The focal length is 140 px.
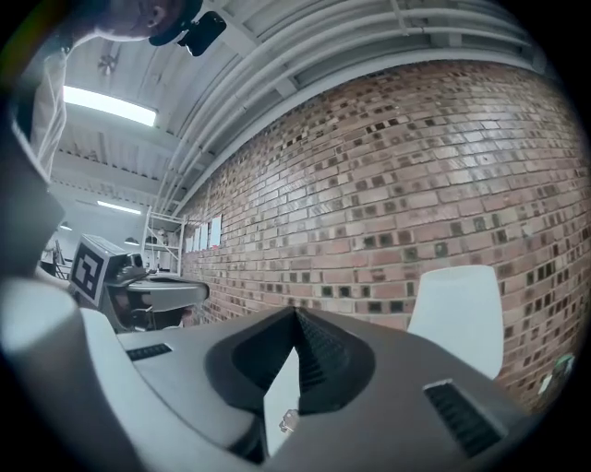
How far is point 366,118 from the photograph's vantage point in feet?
1.76

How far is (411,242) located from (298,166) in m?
0.66

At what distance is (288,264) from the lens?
2.184ft

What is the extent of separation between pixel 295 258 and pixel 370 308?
37.8 cm

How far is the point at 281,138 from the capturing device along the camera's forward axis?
873 mm

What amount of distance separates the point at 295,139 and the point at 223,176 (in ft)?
3.06

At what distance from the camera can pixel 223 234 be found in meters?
1.07

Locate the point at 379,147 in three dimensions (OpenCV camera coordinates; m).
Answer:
(0.372, -0.377, 0.489)

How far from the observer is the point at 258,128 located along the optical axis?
110.1 cm

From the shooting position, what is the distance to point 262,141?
1005mm

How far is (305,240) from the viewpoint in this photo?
0.64m

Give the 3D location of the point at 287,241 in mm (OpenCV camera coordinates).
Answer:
(-35, 34, 691)

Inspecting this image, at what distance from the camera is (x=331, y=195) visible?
593mm

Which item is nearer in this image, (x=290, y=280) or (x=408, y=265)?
(x=408, y=265)

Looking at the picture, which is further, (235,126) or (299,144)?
(235,126)

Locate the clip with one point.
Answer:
[288, 421]

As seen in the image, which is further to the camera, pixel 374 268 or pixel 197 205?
pixel 197 205

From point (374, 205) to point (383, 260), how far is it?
210mm
